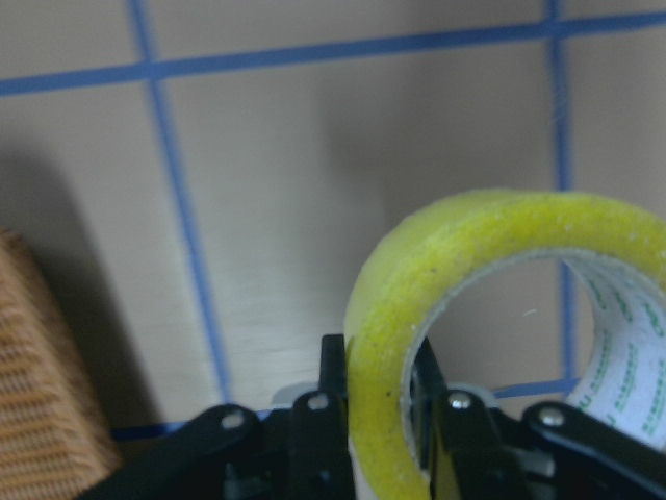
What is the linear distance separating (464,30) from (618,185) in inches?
5.39

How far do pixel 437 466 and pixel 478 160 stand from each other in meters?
0.225

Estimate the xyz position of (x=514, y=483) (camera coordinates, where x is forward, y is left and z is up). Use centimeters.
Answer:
(7.9, -2.8, -3.8)

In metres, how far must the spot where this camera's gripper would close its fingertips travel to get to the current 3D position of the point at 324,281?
0.157

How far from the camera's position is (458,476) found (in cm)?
8.3

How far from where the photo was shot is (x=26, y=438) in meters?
0.319

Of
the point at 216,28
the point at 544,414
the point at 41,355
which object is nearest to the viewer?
the point at 544,414

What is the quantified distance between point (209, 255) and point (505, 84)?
20.7cm

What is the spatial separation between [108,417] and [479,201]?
0.305 meters

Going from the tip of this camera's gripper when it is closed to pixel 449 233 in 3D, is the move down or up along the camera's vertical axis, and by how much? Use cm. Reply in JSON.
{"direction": "up", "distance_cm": 4.2}

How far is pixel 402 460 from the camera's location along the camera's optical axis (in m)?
0.132

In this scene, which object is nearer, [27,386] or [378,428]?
[378,428]

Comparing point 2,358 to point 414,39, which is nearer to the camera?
point 414,39

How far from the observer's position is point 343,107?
11.27 inches

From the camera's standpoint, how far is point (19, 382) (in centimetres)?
31.0

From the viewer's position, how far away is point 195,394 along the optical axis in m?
0.331

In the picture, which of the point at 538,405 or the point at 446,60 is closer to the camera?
the point at 538,405

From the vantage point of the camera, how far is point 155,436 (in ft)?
1.105

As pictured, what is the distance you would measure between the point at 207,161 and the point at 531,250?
215 mm

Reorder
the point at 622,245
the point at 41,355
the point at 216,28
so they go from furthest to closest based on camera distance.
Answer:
the point at 41,355, the point at 216,28, the point at 622,245

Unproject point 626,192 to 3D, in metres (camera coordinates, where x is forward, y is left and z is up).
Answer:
(0.307, -0.180, 0.035)

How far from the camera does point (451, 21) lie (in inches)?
10.94

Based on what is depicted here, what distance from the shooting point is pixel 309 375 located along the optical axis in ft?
1.087

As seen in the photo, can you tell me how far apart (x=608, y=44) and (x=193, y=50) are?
0.241 metres

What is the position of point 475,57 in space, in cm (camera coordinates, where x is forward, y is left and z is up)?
(28.3, -7.8, 11.1)

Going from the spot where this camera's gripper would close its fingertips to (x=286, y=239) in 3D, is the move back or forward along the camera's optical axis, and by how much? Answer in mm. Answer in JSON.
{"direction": "forward", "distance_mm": 147}

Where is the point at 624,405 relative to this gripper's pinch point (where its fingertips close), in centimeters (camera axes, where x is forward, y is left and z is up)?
(0.1, -8.2, -1.3)
